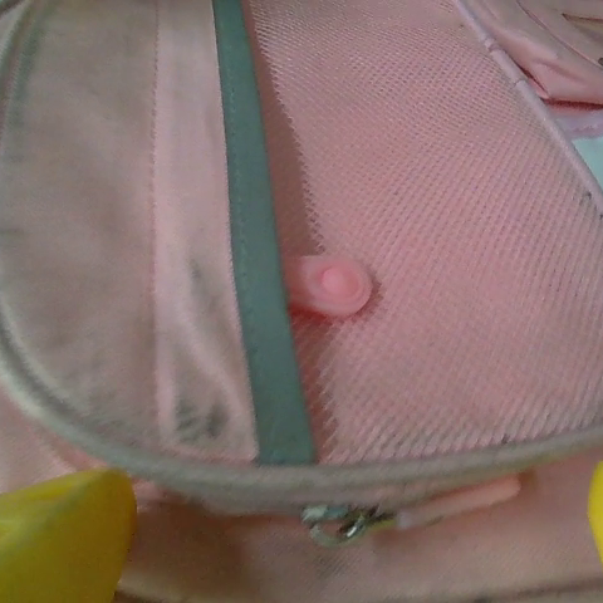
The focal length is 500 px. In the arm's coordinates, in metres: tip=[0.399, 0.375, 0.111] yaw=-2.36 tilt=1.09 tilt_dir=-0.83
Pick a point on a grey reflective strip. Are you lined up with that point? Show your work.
Grey reflective strip: pixel (282, 413)
Where the gripper would land, going straight down: (358, 489)
Offset right in the picture ≈ -0.014 m
Offset up in the picture ≈ 0.011 m
Picture right, in the arm's axes = (cos(yaw), sin(yaw)) = (cos(-2.36), sin(-2.36)) = (-0.710, -0.704)
Picture up, in the arm's axes = (-sin(yaw), cos(yaw)) = (0.704, -0.710)
Move = offset right · picture right + offset up · picture up = -0.014 · (-0.710, -0.704) + 0.011 · (0.704, -0.710) = (0.018, 0.002) m
Goal = tip + move = (0.399, 0.375) + (0.018, 0.002) = (0.417, 0.377) m
Length of the move = √(0.018² + 0.002²) = 0.018 m
Lined up (within 0.02 m)? 0.018 < 0.02, so yes
